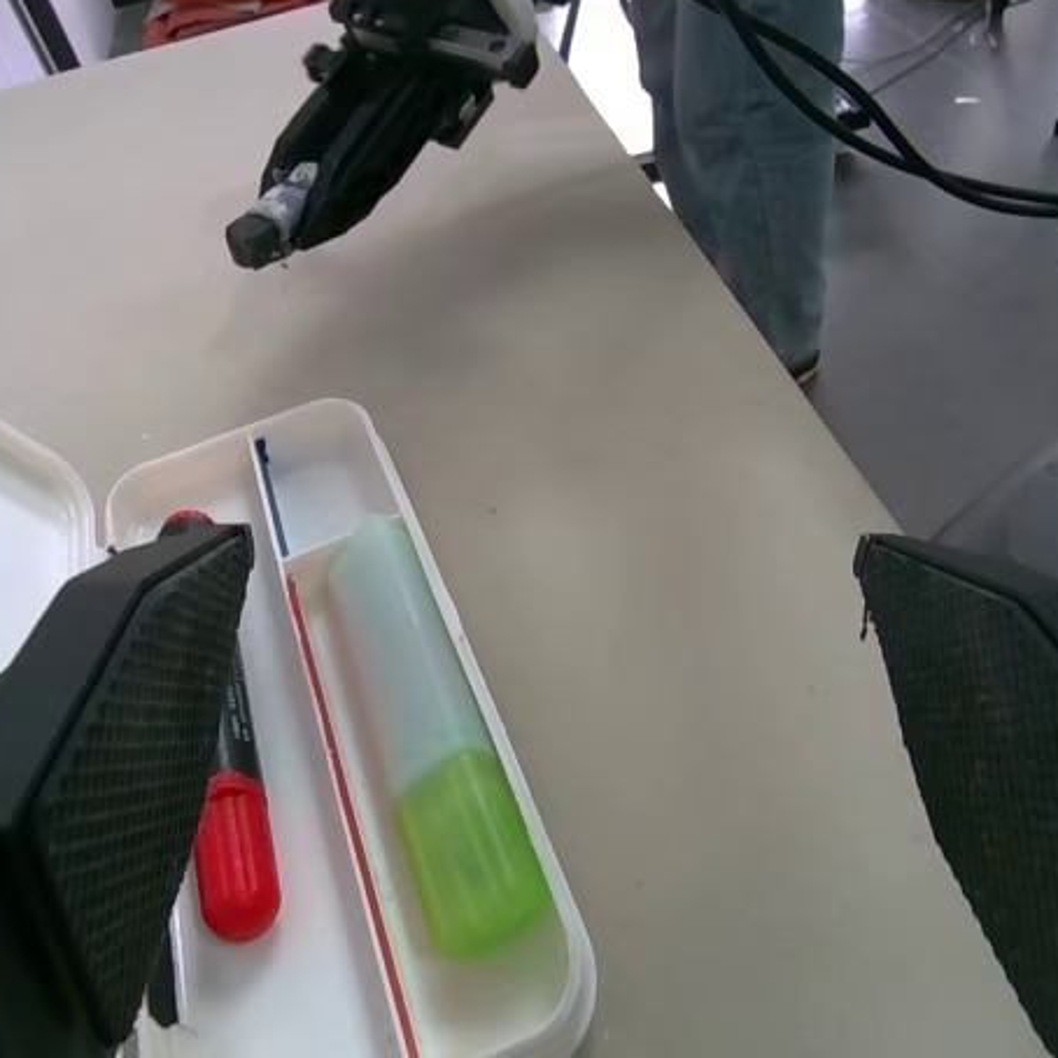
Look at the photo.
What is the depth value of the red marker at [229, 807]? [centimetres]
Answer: ~20.8 cm
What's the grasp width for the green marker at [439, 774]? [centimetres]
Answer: ~2.5 cm
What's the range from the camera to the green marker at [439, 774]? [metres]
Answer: ~0.204 m
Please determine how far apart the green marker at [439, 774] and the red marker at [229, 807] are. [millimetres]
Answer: ~49 mm
